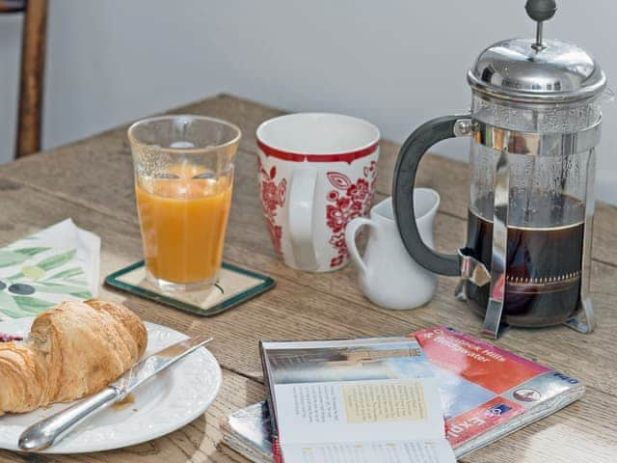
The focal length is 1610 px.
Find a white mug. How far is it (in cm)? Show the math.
Position in the image: (314, 184)
Endpoints: (305, 269), (324, 113)
Size in pixels = √((324 - 305)² + (269 - 113)²) = 157 px
Physical size ≈ 12.4 cm
Distance from the camera = focal length · physical size / size in pixels = 1610 · 12.4 / 157 = 127.2 cm
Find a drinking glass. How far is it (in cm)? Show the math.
Position in the image: (182, 196)
Endpoints: (182, 288), (184, 115)
Size in pixels = √((184 - 182)² + (288 - 115)²) = 173 px
Physical size ≈ 13.3 cm
Distance from the camera = focal length · physical size / size in pixels = 1610 · 13.3 / 173 = 123.8 cm
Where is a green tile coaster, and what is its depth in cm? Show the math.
Position in the image: (196, 301)
Endpoints: (105, 282), (273, 285)
Size in pixels = √((273 - 105)² + (285 - 282)²) = 168 px
Physical size ≈ 12.9 cm
Distance from the camera = focal length · physical size / size in pixels = 1610 · 12.9 / 168 = 123.6 cm
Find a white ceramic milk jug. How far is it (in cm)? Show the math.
Position in the image: (392, 256)
Endpoints: (388, 308), (415, 188)
Size in pixels = √((415 - 388)² + (308 - 188)²) = 123 px
Physical size ≈ 9.3 cm
Distance from the camera = focal length · physical size / size in pixels = 1610 · 9.3 / 123 = 121.7 cm
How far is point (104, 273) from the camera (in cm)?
126.7
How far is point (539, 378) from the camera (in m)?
1.104
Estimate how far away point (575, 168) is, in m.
1.169
